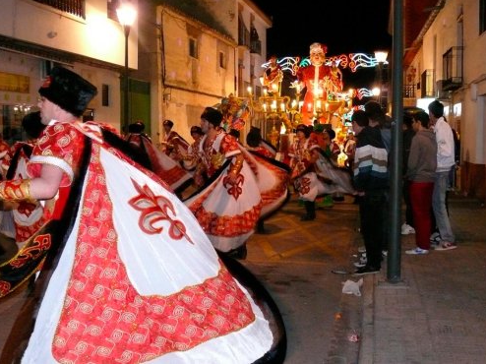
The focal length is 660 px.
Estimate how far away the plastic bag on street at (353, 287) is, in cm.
717.0
